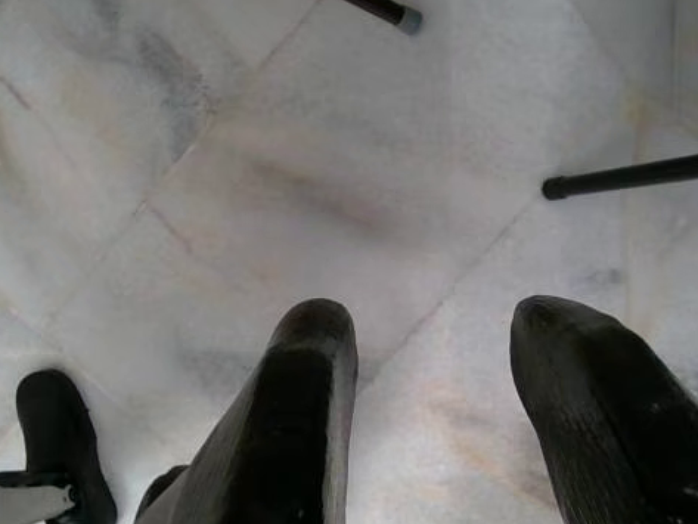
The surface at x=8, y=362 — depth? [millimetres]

684

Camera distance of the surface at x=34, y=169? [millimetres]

694

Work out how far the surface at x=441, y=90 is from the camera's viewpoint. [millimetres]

660

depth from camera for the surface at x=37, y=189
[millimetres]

692

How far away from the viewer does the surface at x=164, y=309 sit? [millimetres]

672

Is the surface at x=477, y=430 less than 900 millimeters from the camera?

Yes.

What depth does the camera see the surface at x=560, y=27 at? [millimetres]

653

